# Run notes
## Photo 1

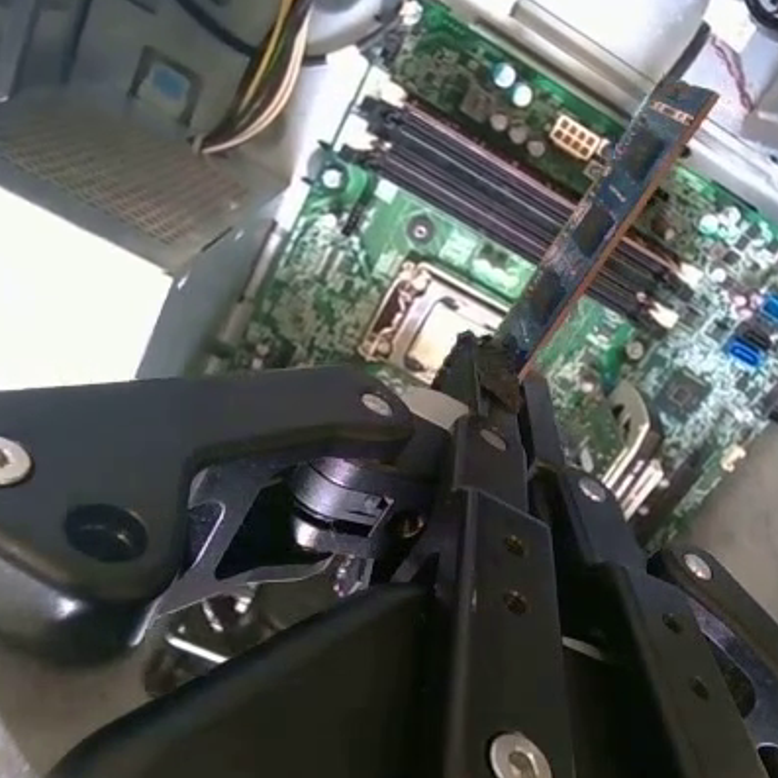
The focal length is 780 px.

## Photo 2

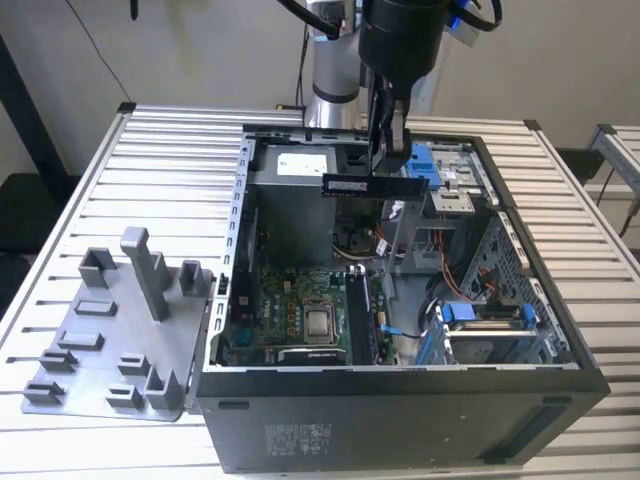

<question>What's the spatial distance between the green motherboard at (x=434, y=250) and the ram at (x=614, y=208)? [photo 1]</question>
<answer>Approximately 0.200 metres</answer>
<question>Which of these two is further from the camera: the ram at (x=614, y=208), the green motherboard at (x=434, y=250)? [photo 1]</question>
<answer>The green motherboard</answer>
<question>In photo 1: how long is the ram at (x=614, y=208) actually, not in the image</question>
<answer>Approximately 0.062 metres</answer>
